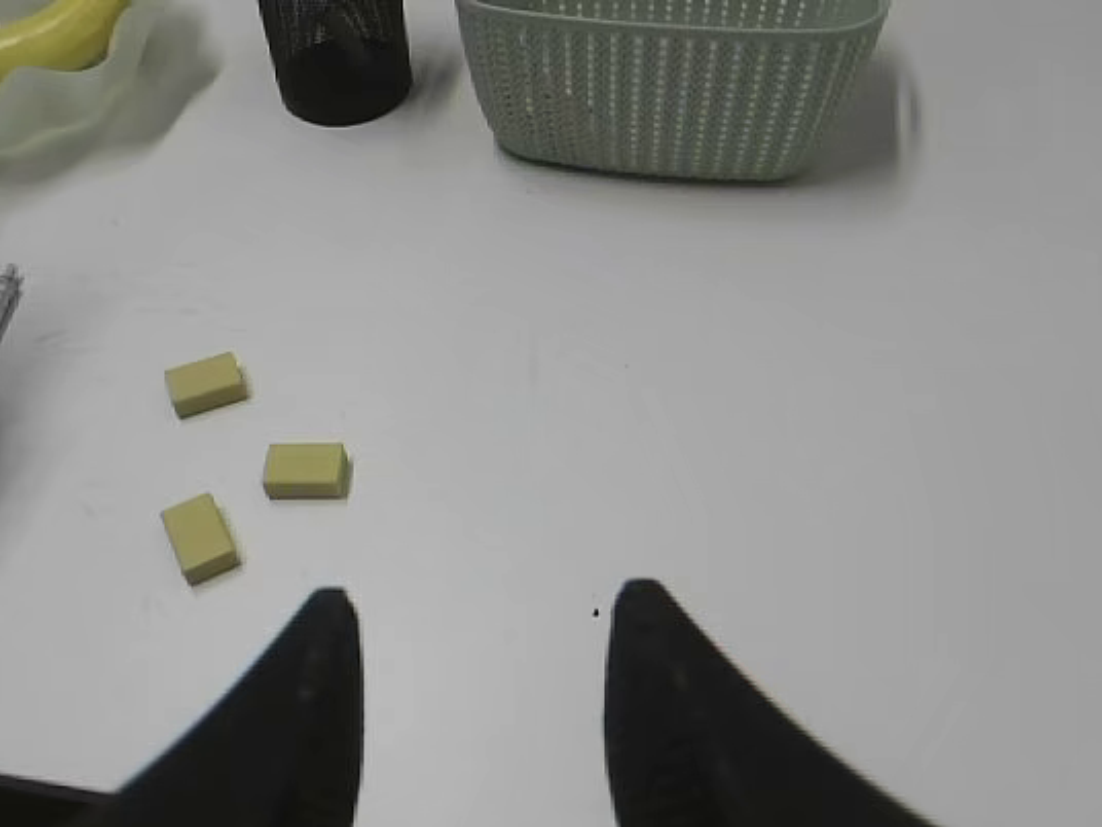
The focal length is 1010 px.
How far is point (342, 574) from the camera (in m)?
0.382
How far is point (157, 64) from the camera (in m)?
0.601
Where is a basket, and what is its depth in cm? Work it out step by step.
Location: (724, 91)
Edge pixels: (478, 90), (848, 90)
Apparent size = 848 - 478 = 370 px
Actual size: about 17.2 cm
Distance from the camera = focal length * actual size / apparent size = 1010 * 17.2 / 370 = 47.0 cm
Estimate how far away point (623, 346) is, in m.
0.442
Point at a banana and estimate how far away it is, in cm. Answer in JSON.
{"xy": [66, 36], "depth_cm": 57.2}
